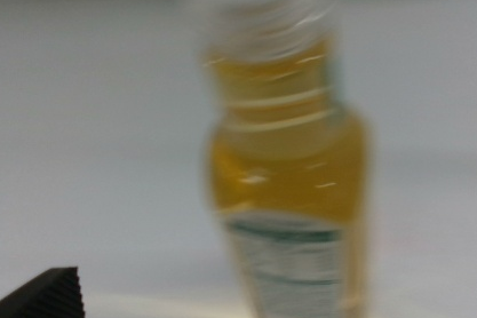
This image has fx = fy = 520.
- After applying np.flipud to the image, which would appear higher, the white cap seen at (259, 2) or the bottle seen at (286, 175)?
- The bottle.
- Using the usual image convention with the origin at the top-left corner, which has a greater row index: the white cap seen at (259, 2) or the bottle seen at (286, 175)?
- The bottle.
